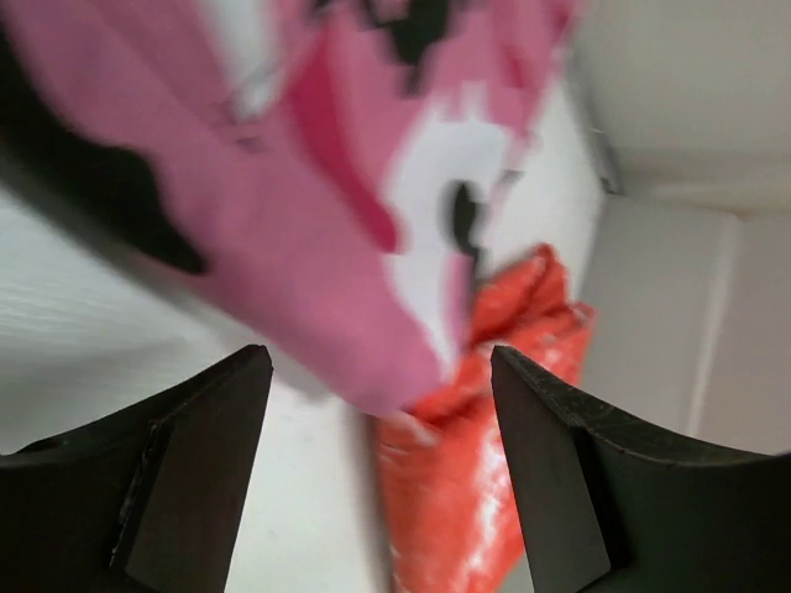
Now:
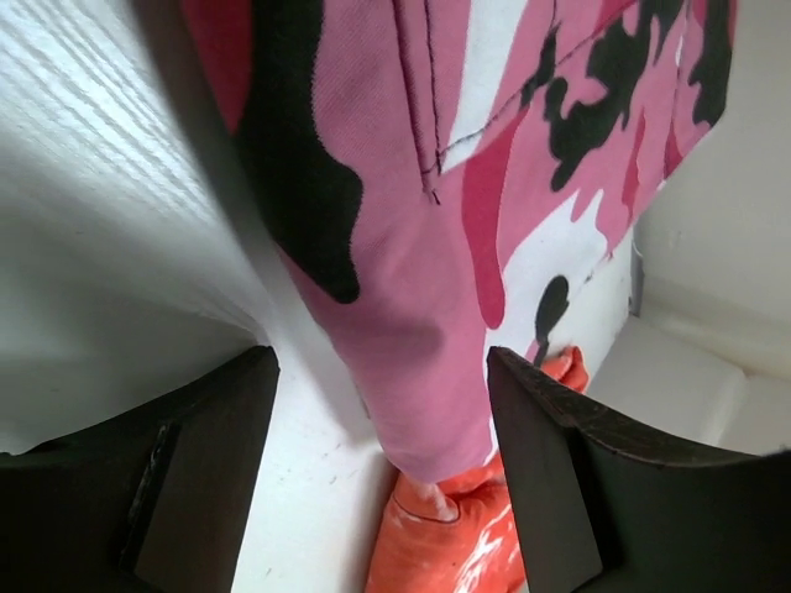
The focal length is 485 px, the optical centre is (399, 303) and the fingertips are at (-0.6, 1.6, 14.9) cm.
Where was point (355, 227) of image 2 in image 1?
[166, 202]
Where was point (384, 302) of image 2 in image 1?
[244, 262]
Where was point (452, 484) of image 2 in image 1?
[429, 410]
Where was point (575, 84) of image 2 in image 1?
out of view
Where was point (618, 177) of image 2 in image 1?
[489, 61]
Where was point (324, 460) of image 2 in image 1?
[289, 422]
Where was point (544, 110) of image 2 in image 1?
[354, 20]
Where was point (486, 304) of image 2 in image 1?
[378, 232]
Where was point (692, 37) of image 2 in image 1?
out of view
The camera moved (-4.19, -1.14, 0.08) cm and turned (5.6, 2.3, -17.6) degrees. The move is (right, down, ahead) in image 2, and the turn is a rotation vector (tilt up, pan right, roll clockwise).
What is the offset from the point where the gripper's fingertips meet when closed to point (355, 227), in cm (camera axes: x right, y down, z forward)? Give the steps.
Same point in image 1: (166, 202)
Lens distortion: small
With the camera's turn undone = (166, 202) rotated by (-5.6, -2.3, 17.6) degrees = (182, 181)
Shift in x = 182 - 355 = -173 px
Pixels from centre = 182 - 399 = -217 px
Depth = (focal length * move right - pixels from centre * move ahead) / shift = (485 * (-4.19) - (-217) * 0.08) / (-173) = (-2032.15 - (-17.36)) / (-173) = -2014.79 / (-173) = 11.6 cm
Right of the camera = (x - centre x) * depth / focal length = (355 - 399) * 11.6 / 485 = -1.1 cm
Down from the camera = (y - centre y) * depth / focal length = (227 - 303) * 11.6 / 485 = -1.8 cm
From the fingertips = (right, down, depth) - fingertips = (-1.1, -1.8, 11.6) - (-0.6, 1.6, 14.9) = (-0.5, -3.4, -3.3) cm
Would the fingertips close on that exact spot? no
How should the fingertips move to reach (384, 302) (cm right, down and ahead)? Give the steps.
Same point in image 1: (244, 262)
Lens distortion: small
With the camera's turn undone = (244, 262) rotated by (-5.6, -2.3, 17.6) degrees = (237, 260)
Shift in x = 237 - 384 = -147 px
Pixels from centre = 237 - 399 = -162 px
Depth = (focal length * move right - pixels from centre * move ahead) / shift = (485 * (-4.19) - (-162) * 0.08) / (-147) = (-2032.15 - (-12.96)) / (-147) = -2019.19 / (-147) = 13.7 cm
Right of the camera = (x - centre x) * depth / focal length = (384 - 399) * 13.7 / 485 = -0.4 cm
Down from the camera = (y - centre y) * depth / focal length = (302 - 303) * 13.7 / 485 = 0.0 cm
From the fingertips = (right, down, depth) - fingertips = (-0.4, 0.0, 13.7) - (-0.6, 1.6, 14.9) = (0.2, -1.6, -1.2) cm
Would the fingertips close on that exact spot? no
